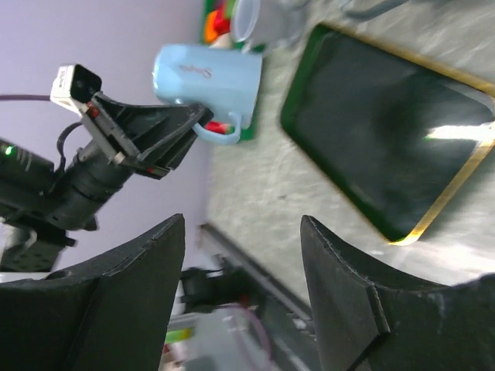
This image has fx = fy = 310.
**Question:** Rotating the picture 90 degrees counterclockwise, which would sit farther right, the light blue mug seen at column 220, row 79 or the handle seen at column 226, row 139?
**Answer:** The handle

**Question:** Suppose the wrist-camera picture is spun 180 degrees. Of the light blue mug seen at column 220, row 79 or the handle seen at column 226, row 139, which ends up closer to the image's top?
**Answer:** The handle

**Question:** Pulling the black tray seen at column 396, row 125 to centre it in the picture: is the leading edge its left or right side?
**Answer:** Left

